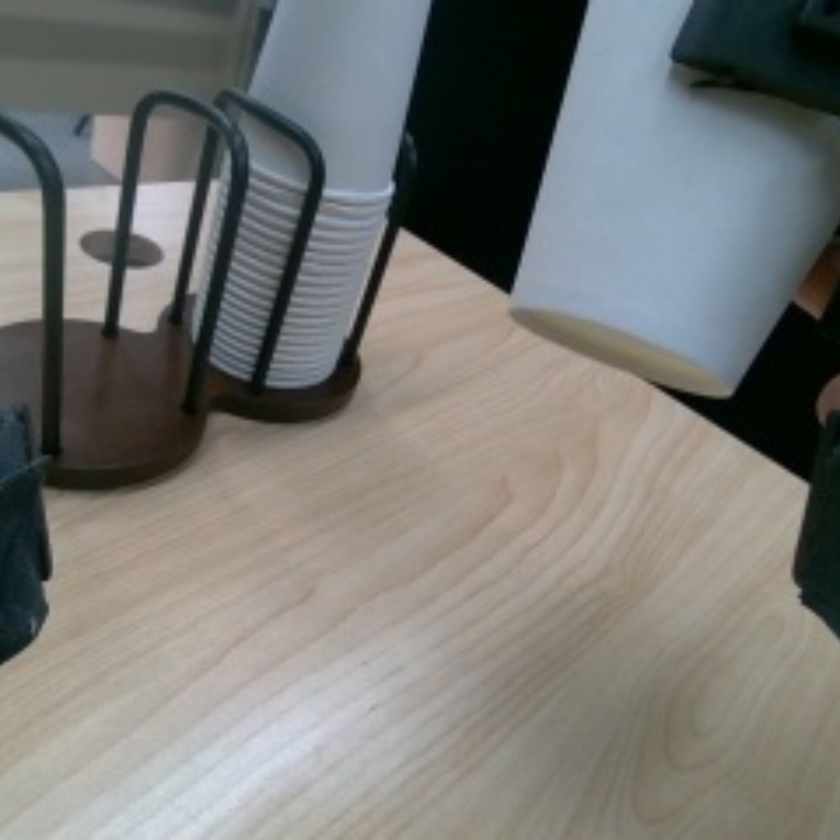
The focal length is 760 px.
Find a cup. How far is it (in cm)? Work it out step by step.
Pixel: (705, 180)
Opposite edges: (554, 146), (822, 249)
Span in the image = √((822 - 554)² + (249 - 146)²) = 287 px
True span ≈ 5.9 cm
Depth = focal length · true span / span in the image = 760 · 5.9 / 287 = 15.6 cm
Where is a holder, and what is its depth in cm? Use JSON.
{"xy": [124, 393], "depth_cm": 32.8}
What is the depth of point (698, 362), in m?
0.16
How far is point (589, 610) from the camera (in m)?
0.32
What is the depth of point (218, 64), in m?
1.78
